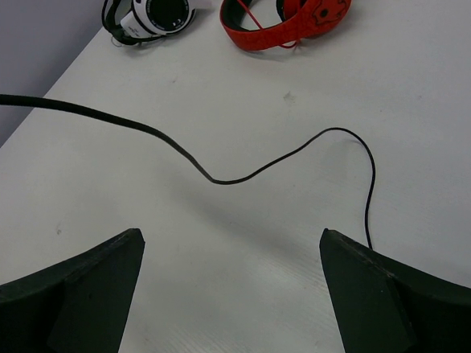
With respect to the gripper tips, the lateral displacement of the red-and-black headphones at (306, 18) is 3.5 inches right.
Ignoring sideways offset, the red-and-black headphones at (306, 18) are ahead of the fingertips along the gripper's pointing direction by 12.4 inches.
